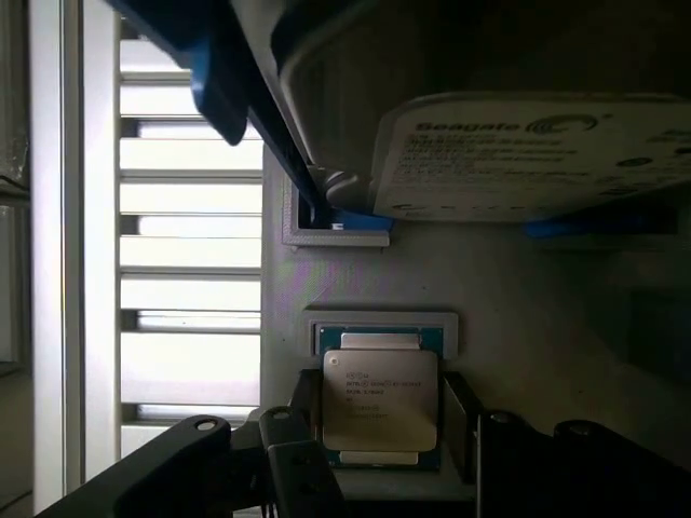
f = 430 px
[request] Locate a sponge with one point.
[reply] Not in this picture
[request] Point to a hard drive.
[reply] 518,151
[request] What is the distance between the camera and the cpu? In inches, please. Round it. Just the number.
[reply] 6
[request] Point to a grey holder, then give the depth in inches.
[reply] 378,321, 6 in
